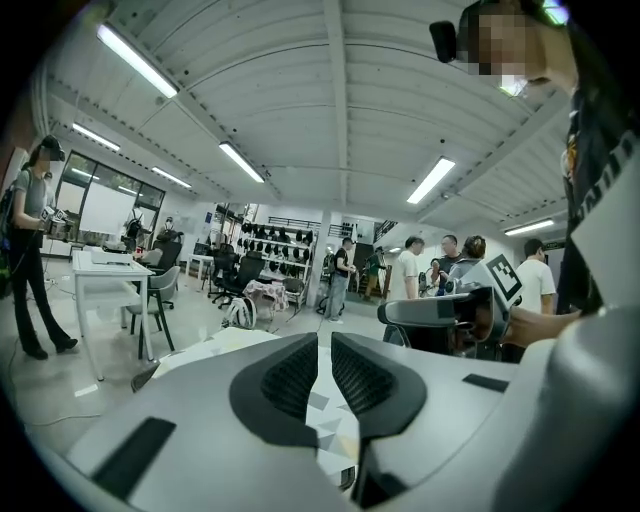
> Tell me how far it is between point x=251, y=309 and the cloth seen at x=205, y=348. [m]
1.60 m
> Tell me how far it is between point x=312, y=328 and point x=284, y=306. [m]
0.71 m
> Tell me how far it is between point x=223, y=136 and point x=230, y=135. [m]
0.13 m
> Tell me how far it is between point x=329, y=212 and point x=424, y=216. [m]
2.47 m
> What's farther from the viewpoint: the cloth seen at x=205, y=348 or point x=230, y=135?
point x=230, y=135
